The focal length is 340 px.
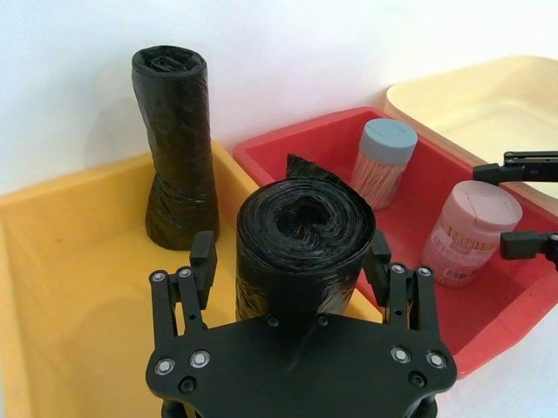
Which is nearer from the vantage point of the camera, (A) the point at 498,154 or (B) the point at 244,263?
(B) the point at 244,263

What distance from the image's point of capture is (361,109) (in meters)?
0.396

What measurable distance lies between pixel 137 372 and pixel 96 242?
4.82 inches

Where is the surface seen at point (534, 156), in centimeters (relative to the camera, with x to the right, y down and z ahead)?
(18.5, -3.9, 24.6)

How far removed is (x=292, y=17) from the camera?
11.50 inches

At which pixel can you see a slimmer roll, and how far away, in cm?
(174,148), 23.6 cm

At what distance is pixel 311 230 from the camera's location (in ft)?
0.429

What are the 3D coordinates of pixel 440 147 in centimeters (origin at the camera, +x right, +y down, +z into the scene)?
(15.8, -6.1, 33.2)

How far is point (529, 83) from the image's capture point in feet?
1.797

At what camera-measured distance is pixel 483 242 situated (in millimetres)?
258

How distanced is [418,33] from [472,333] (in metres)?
0.329

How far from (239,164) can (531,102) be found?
529 mm

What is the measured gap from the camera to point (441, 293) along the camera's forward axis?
0.983ft

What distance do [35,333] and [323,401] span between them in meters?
0.188

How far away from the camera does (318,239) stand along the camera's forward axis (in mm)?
126

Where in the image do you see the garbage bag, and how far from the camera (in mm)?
(306, 218), 138 mm

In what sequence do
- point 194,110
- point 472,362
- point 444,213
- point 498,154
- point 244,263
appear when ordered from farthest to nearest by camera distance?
1. point 498,154
2. point 444,213
3. point 194,110
4. point 472,362
5. point 244,263

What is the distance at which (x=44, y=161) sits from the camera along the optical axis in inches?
9.95

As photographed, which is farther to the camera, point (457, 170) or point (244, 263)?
point (457, 170)

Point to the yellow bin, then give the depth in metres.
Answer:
[51,287], 0.262 metres
